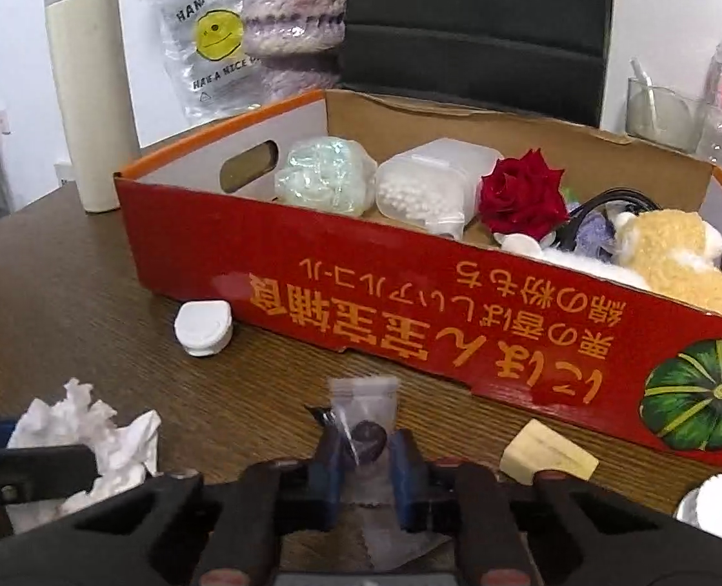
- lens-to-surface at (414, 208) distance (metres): 0.306
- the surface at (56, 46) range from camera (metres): 0.280
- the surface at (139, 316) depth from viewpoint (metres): 0.240
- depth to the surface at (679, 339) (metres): 0.131
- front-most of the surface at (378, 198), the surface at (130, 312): surface at (130, 312)
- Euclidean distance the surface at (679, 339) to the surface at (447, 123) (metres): 0.268
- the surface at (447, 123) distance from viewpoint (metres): 0.353
